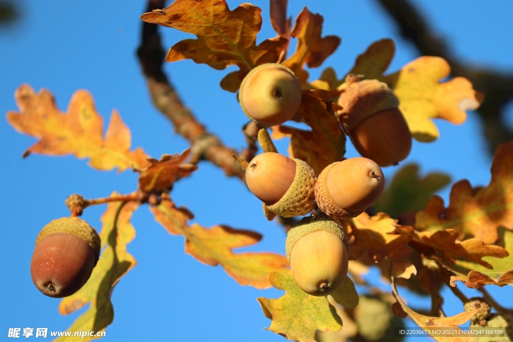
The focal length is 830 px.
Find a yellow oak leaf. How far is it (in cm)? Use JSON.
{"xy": [73, 130], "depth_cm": 25.7}
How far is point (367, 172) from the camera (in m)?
0.179
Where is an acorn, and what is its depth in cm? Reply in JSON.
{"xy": [375, 122], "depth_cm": 20.6}
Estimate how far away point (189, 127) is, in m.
0.273
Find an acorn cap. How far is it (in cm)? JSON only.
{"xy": [74, 230], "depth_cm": 21.2}
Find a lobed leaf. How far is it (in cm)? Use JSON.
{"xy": [420, 89], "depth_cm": 23.8}
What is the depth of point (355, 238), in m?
0.210
